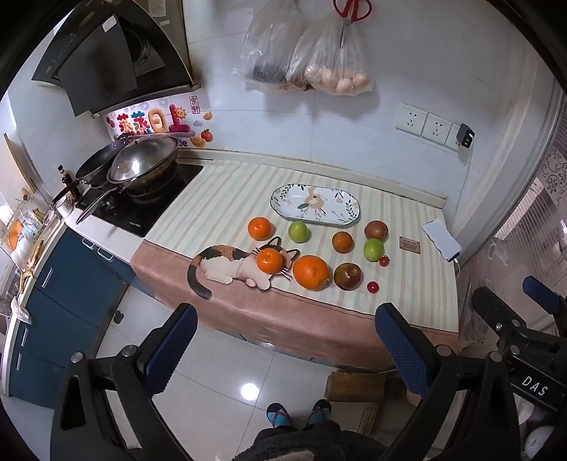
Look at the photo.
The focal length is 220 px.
With the gripper opened to 5 centimeters, will the larger orange at (310, 269) fit between the fingers?
no

I'd like to know the width of the smaller orange at (268, 260).
6.4 centimeters

How long is the floral plate at (302, 202) from one end to the other?
27.9 centimeters

Give me the range from the camera to the smaller orange at (268, 260).
51.4 centimeters

Which of the floral plate at (302, 202) and the larger orange at (310, 269) is at the greater distance from the camera?
the floral plate

Say the depth of the green apple at (372, 247).
52.9 centimeters

